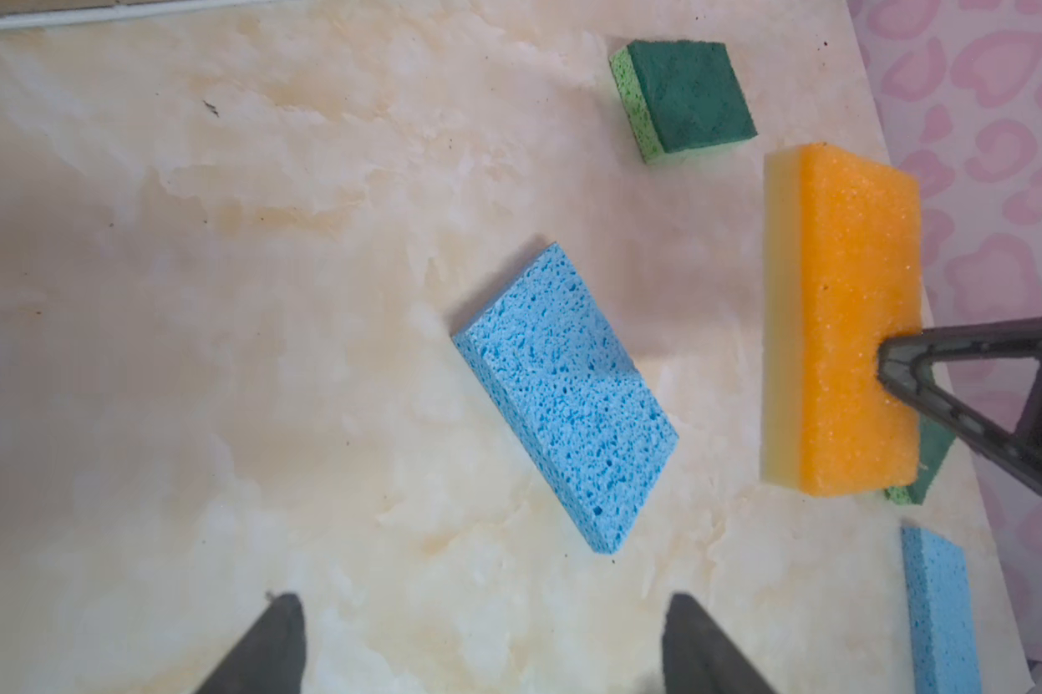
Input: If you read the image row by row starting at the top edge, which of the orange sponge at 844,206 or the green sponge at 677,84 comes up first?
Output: the green sponge
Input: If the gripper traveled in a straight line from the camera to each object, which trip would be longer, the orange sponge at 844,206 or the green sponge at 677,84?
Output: the green sponge
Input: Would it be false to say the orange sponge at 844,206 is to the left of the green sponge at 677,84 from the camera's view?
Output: yes
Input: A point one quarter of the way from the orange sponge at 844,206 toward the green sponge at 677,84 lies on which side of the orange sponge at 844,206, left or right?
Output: left
